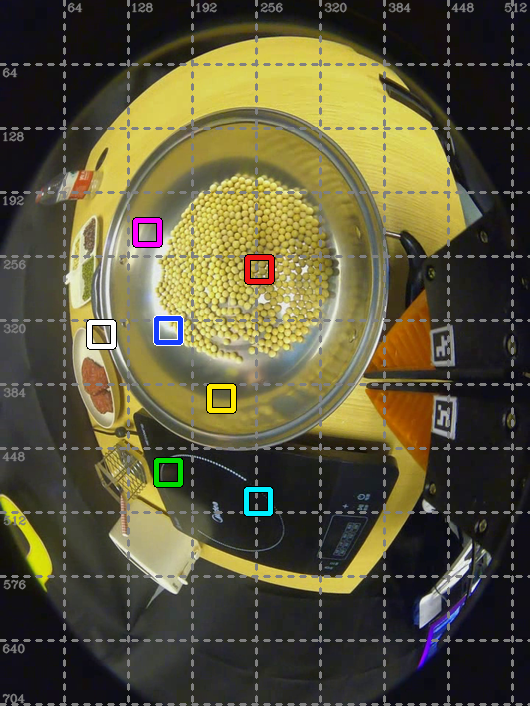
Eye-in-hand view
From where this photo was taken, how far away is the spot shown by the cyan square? Approx. 22.2 centimeters.
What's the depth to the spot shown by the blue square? Approx. 22.7 centimeters.
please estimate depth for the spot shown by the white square Approx. 31.9 centimeters.
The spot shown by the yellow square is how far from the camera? Approx. 20.7 centimeters.
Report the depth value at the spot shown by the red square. Approx. 18.9 centimeters.
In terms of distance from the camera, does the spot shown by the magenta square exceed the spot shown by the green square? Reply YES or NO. NO.
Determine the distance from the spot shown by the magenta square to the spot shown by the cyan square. Approx. 31.7 centimeters.
